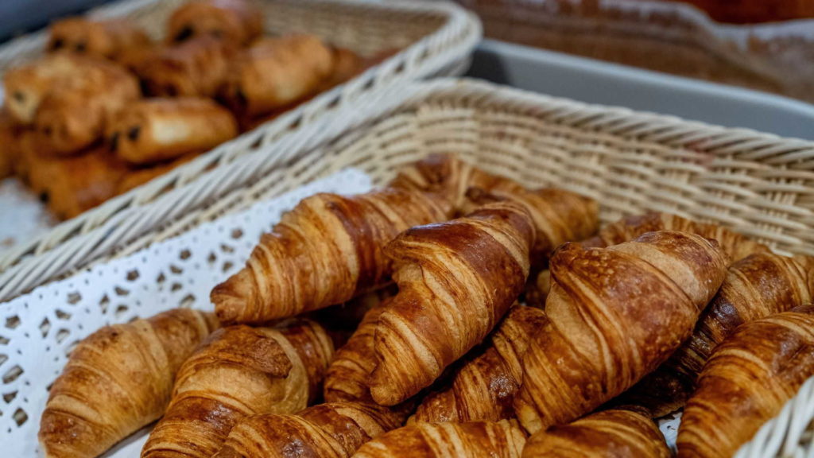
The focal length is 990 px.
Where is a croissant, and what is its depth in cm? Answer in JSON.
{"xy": [323, 253], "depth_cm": 52.9}
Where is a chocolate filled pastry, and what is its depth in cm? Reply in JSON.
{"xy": [169, 129], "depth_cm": 72.0}
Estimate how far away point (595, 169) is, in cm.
62.9
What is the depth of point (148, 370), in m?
0.53
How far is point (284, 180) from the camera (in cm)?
65.8
